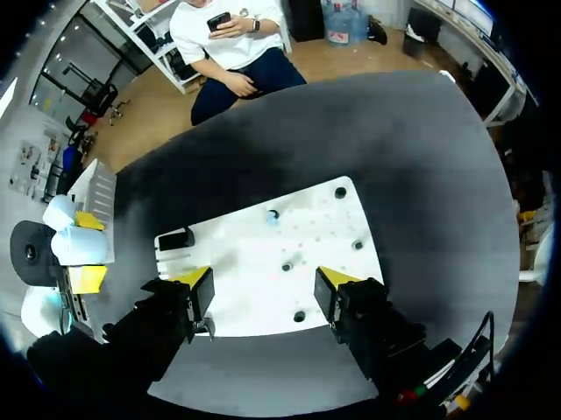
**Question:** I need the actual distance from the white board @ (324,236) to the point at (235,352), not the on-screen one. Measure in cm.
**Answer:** 19.8 centimetres

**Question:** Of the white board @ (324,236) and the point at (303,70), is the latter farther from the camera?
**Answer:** Yes

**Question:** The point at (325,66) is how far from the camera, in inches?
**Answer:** 46.2 inches

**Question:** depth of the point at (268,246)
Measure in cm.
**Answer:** 20.9 centimetres

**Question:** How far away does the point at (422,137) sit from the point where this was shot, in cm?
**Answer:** 19.4 centimetres

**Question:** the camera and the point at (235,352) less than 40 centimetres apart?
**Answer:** Yes

